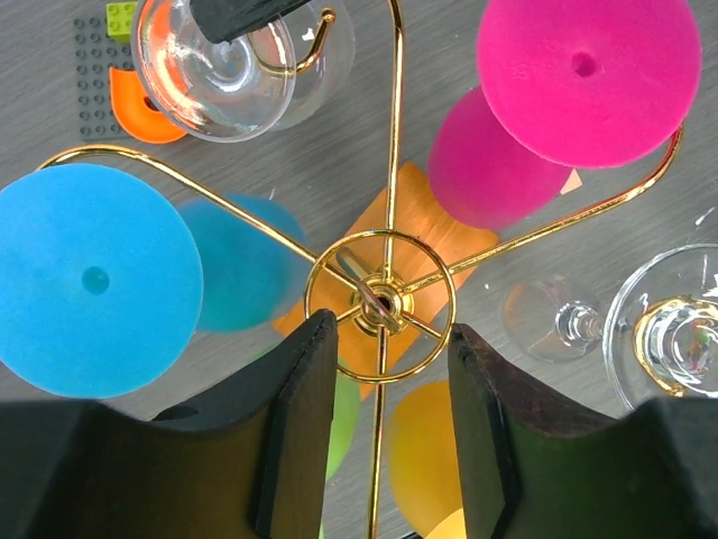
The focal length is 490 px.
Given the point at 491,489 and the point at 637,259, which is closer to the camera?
the point at 491,489

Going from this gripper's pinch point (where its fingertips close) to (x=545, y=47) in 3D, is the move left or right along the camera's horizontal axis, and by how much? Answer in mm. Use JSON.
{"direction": "right", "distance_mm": 52}

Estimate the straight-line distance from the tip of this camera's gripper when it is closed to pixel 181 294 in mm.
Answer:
70

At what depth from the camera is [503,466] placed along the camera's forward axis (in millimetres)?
66

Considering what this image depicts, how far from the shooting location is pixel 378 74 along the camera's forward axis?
1.651ft

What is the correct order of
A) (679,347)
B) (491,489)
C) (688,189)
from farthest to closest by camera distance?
1. (688,189)
2. (679,347)
3. (491,489)

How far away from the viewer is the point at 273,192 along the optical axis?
0.513m

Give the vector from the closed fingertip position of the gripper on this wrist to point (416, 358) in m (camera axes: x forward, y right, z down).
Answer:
(0.345, 0.050, 0.073)

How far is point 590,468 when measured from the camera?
0.143 feet

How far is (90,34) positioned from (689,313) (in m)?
0.598

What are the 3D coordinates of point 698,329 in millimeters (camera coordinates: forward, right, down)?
(147, 110, 20)

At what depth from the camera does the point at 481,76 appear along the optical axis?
15.8 cm

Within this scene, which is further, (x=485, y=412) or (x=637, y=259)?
(x=637, y=259)

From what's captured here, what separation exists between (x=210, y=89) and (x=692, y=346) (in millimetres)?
184

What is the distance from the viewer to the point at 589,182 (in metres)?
0.477

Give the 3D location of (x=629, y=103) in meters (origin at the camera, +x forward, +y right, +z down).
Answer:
(0.152, 0.089, -0.055)

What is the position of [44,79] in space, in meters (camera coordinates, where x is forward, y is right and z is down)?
(0.540, -0.331, -0.201)

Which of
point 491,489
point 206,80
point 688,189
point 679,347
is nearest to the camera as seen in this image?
point 491,489

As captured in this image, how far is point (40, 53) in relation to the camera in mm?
541

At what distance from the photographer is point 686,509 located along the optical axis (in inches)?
1.17

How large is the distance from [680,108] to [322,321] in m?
0.132

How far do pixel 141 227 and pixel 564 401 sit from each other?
13.9cm

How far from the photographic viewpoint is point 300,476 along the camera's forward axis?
8.9cm

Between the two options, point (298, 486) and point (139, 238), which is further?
point (139, 238)

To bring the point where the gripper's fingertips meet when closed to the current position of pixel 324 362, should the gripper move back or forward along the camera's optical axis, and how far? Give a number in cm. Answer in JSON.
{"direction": "back", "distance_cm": 3.1}

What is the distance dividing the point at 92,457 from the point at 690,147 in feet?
1.900

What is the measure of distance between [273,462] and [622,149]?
0.459 feet
